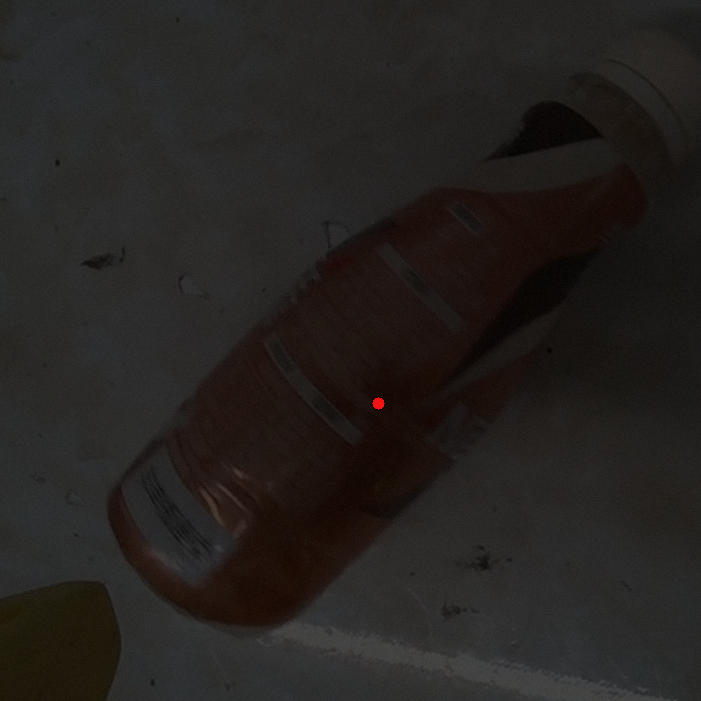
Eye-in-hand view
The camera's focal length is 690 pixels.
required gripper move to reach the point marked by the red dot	1cm left, 1cm up, 4cm forward.
